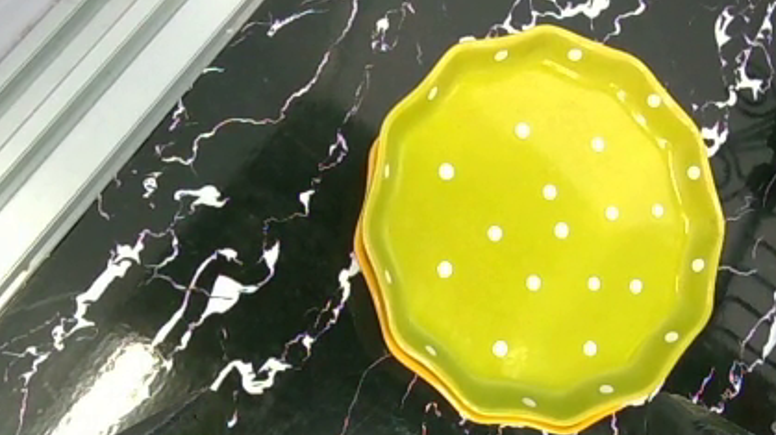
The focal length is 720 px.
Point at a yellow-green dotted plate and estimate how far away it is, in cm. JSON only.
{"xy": [541, 228], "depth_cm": 36.9}
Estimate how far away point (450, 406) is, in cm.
37.4
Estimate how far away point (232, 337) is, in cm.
34.5
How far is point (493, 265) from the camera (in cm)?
36.0
